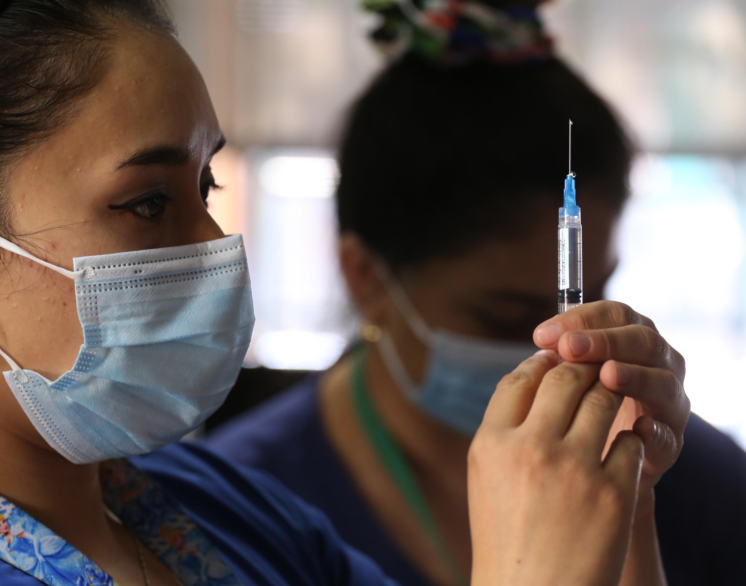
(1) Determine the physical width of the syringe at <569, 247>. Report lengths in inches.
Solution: 0.4 inches.
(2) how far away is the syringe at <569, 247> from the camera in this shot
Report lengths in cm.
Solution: 51.2 centimetres.
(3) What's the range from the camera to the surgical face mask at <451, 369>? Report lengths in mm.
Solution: 787 millimetres.
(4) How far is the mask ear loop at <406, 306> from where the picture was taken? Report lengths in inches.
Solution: 33.5 inches.
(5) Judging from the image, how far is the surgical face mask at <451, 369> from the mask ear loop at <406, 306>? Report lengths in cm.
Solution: 8.2 centimetres.
